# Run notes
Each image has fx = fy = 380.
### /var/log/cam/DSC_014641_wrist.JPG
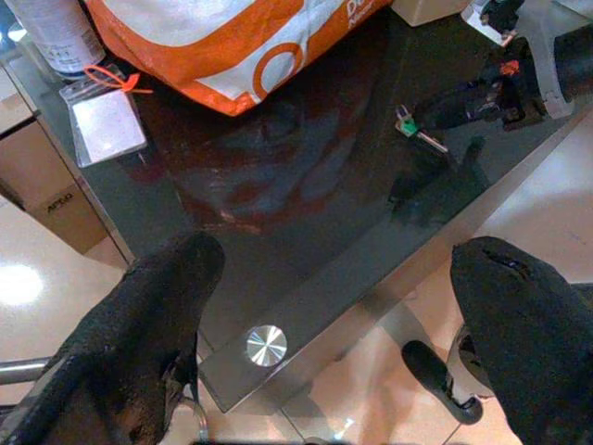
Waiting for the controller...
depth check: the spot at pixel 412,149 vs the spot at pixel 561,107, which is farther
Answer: the spot at pixel 412,149
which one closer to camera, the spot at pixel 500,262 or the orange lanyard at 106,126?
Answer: the spot at pixel 500,262
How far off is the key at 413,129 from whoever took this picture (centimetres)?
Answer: 35.0 cm
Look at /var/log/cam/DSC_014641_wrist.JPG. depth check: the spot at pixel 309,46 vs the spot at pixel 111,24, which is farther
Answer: the spot at pixel 309,46
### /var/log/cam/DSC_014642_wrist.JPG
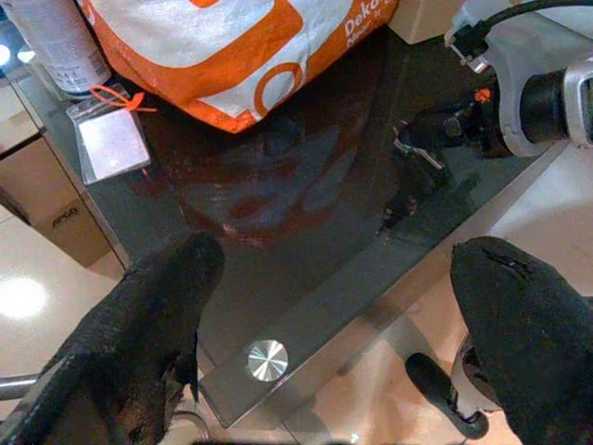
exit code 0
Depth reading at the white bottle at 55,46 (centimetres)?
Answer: 33.4 cm
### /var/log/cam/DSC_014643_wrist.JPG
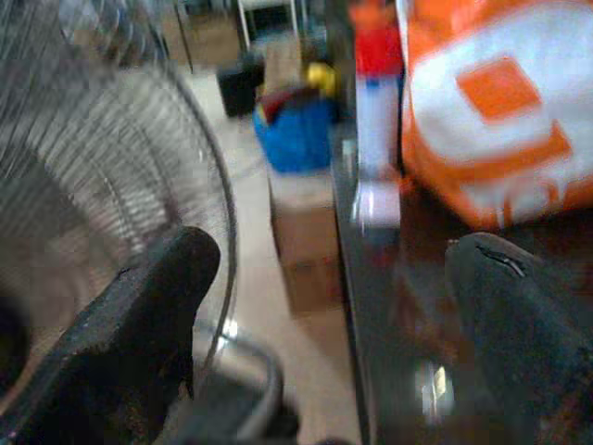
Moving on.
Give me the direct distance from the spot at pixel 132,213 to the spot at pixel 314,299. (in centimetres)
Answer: 75.3 cm
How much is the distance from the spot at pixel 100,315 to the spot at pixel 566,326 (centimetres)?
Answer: 7.8 cm
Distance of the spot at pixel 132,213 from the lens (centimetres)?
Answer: 31.6 cm
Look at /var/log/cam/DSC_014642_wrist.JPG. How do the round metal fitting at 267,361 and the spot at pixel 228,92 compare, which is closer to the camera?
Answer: the round metal fitting at 267,361
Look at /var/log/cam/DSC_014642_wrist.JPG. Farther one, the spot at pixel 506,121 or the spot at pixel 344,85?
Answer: the spot at pixel 344,85
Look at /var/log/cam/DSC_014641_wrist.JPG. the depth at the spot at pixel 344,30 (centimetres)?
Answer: 36.4 cm
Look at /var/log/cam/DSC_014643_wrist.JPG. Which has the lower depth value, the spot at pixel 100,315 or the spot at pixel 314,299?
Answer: the spot at pixel 100,315
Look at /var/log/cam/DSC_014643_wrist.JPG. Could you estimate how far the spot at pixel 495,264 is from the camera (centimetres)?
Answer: 7.8 cm
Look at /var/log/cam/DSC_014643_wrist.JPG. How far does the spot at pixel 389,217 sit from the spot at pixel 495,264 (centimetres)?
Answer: 40.1 cm
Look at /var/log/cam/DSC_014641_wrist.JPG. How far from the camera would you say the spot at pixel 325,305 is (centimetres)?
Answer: 28.2 cm
